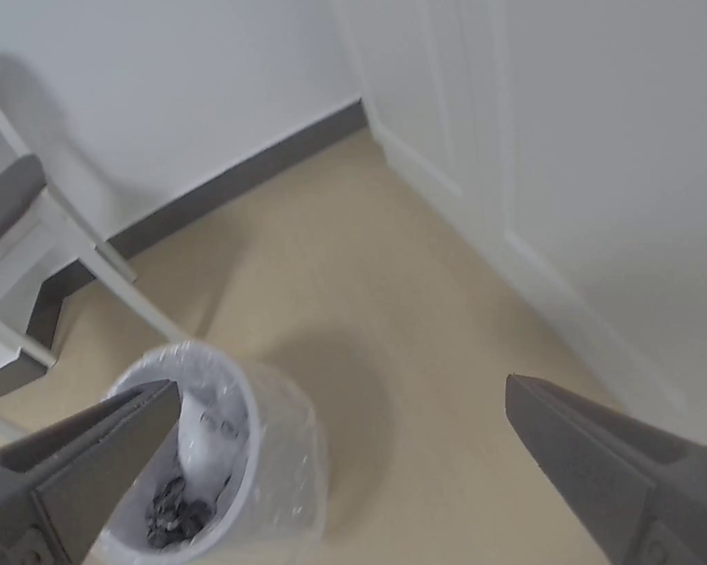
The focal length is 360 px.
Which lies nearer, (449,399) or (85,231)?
(449,399)

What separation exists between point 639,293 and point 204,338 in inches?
27.90

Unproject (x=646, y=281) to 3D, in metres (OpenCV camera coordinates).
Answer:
(0.252, 0.011, 0.260)

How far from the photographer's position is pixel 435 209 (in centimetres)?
71.9

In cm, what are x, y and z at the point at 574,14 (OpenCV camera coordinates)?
(15.5, -17.3, 17.4)

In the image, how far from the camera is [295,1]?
65.9 centimetres

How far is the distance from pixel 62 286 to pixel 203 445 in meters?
0.907

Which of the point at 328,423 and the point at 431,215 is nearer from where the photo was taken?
the point at 328,423

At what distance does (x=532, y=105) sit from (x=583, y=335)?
28.2 centimetres

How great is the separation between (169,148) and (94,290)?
0.491 metres

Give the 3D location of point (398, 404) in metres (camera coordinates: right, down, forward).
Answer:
(0.066, 0.180, 0.525)

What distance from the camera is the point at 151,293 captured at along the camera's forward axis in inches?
32.64

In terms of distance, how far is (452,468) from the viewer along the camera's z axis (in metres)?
0.452

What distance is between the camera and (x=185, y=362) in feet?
1.254

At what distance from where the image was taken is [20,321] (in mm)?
735

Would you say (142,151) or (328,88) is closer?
(142,151)

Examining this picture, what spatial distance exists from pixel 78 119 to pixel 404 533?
1021mm

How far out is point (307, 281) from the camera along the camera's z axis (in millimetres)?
712

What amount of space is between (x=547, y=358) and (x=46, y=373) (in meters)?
1.137

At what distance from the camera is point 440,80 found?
0.384 meters

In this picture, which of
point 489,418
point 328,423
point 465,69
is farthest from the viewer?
point 328,423

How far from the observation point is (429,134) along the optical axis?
0.504 metres

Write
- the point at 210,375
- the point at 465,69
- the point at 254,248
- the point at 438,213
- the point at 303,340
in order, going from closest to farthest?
the point at 465,69 → the point at 210,375 → the point at 303,340 → the point at 438,213 → the point at 254,248
